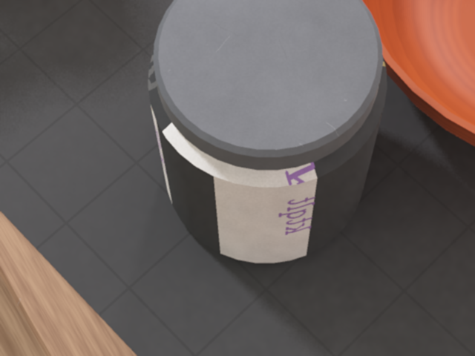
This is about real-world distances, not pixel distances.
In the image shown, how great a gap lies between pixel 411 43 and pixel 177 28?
15.0 centimetres

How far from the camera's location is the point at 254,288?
17.71 inches

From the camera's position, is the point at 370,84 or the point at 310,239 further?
the point at 310,239

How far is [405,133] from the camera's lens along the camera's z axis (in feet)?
1.570

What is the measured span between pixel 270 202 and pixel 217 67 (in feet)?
0.180

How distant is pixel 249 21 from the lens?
14.74 inches

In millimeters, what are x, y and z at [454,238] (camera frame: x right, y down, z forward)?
(96, 27, 458)

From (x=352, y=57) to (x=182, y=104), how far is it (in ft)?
0.205

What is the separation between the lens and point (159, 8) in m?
0.507

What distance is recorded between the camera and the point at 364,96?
0.362 m

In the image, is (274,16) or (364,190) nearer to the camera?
(274,16)

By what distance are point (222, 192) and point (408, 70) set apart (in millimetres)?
129

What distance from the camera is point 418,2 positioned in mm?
496

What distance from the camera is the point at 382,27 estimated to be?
47.2 centimetres

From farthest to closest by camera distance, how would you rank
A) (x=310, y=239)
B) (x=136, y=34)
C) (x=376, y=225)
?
(x=136, y=34)
(x=376, y=225)
(x=310, y=239)

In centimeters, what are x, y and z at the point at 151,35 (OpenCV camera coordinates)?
(-4.2, -6.9, 50.1)

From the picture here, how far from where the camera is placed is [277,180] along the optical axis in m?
0.369
